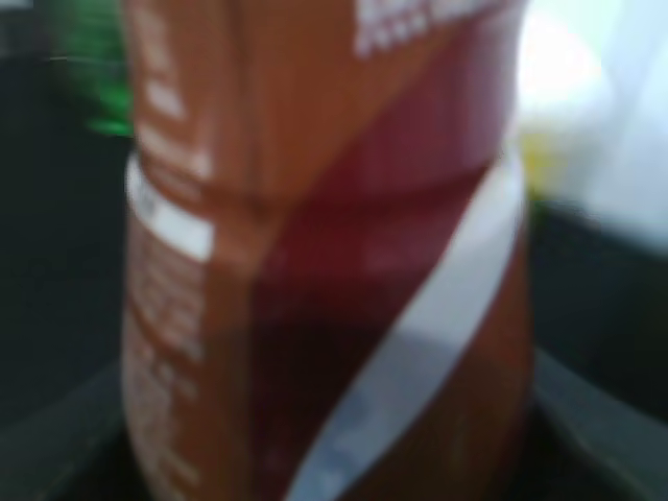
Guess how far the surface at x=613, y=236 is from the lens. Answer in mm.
320mm.

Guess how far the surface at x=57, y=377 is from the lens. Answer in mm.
231mm.

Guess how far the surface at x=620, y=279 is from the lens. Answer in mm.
290mm.

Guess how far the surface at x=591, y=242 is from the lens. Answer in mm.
316mm.

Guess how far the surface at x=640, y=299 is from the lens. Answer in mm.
277mm.

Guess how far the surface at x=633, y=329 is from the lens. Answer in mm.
260mm.

